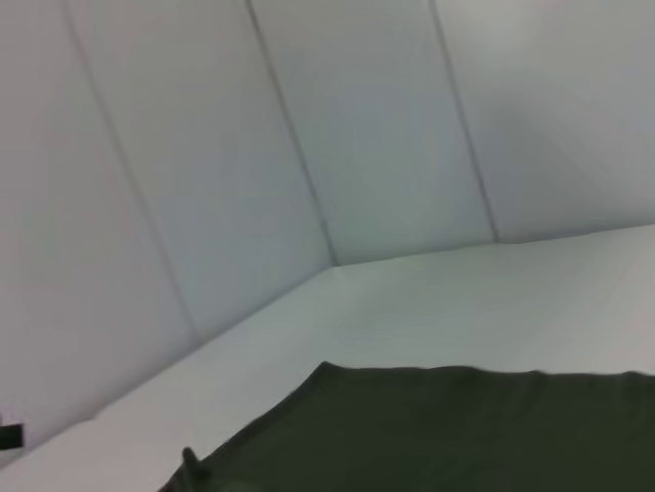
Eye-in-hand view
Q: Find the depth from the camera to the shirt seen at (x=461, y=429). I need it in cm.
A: 52.8 centimetres
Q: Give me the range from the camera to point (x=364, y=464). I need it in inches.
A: 20.6 inches
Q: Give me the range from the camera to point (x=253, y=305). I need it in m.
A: 1.158 metres
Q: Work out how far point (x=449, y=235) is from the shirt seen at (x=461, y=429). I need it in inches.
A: 23.8 inches
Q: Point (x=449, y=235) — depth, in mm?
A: 1098 millimetres
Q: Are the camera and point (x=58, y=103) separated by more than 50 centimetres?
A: yes
